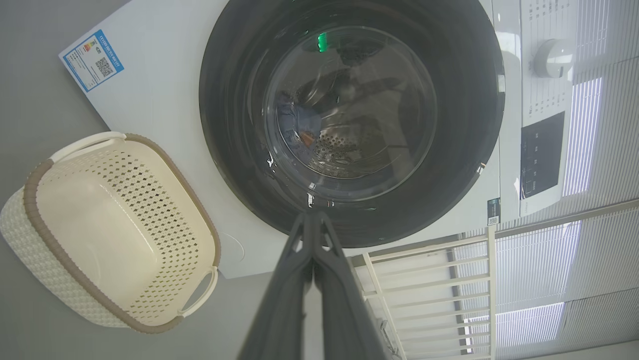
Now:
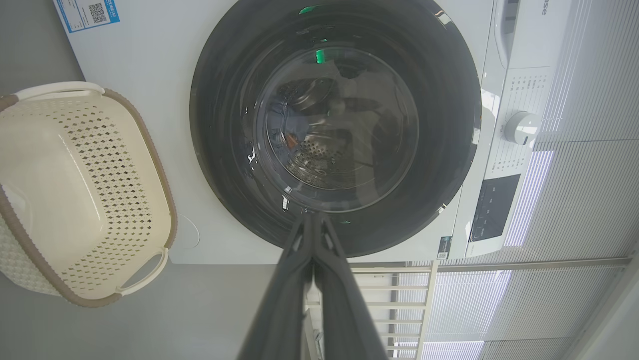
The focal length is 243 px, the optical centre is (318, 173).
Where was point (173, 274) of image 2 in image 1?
[228, 288]
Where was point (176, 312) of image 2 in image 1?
[241, 323]
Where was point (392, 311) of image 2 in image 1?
[455, 287]
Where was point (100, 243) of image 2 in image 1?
[157, 273]
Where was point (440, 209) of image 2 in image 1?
[479, 170]
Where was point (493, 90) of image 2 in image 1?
[511, 29]
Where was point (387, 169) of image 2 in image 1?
[412, 142]
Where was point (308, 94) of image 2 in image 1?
[316, 88]
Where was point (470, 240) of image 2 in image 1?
[522, 197]
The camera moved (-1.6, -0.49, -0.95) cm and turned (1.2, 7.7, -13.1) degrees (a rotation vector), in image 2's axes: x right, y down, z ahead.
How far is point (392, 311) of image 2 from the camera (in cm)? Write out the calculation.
Match in image 1: (455, 287)
Lens distortion: small
Without the rotation = (455, 287) rotated by (-1.2, -7.7, 13.1) degrees = (388, 310)
Shift in x = 388 - 392 = -4 px, too small to triangulate
Depth ≈ 135.8 cm
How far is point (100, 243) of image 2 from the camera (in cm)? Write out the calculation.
Match in image 1: (157, 273)
Lens distortion: too large to triangulate
Depth ≈ 41.1 cm
